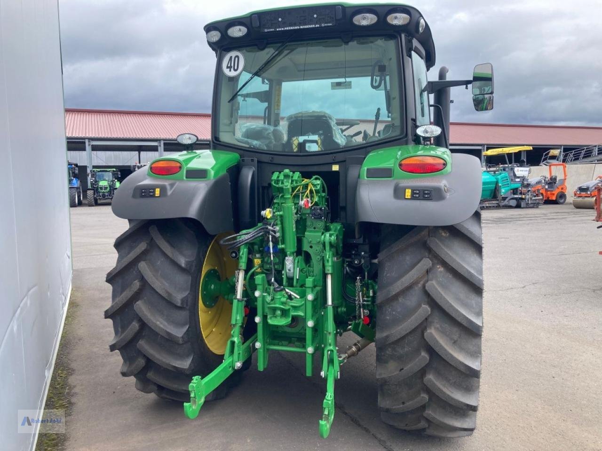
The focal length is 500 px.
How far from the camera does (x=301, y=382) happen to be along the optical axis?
146 inches

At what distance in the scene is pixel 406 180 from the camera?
8.95ft

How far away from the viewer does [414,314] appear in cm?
263

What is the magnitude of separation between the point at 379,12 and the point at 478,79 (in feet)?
2.89

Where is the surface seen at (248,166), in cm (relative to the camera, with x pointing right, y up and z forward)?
(-36, 40, 344)

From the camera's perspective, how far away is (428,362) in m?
2.61

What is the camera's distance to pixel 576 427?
10.1 ft

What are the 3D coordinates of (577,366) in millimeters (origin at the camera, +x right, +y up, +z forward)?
(2253, -1146, 4090)

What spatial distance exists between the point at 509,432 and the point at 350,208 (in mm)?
1660

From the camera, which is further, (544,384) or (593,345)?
(593,345)

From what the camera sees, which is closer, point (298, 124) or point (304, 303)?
point (304, 303)

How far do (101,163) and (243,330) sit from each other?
116ft

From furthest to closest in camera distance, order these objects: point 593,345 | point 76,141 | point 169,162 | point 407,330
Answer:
1. point 76,141
2. point 593,345
3. point 169,162
4. point 407,330

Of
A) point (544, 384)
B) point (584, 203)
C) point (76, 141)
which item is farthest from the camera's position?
point (76, 141)

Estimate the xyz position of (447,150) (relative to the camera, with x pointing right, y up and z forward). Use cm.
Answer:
(89, 46, 306)

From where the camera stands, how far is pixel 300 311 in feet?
9.64

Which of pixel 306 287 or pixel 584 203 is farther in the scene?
pixel 584 203

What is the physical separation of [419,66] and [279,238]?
165 centimetres

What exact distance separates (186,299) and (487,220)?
51.1ft

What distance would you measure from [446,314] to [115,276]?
76.1 inches

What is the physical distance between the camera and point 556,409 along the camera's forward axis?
332cm

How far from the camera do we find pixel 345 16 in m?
3.16

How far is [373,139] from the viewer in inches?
131
